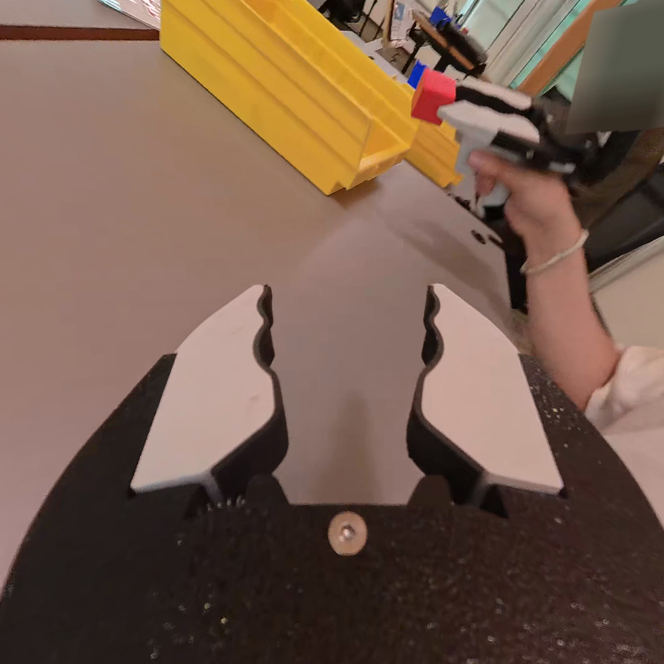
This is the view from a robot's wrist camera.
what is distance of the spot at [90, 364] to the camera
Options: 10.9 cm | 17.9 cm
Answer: 17.9 cm
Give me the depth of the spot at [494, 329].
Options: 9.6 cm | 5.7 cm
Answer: 9.6 cm
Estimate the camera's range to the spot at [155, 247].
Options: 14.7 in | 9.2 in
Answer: 9.2 in
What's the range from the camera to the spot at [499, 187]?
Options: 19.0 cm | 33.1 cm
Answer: 33.1 cm
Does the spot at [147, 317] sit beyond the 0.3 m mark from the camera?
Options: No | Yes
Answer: No
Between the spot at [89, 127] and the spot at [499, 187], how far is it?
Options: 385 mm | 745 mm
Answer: 385 mm
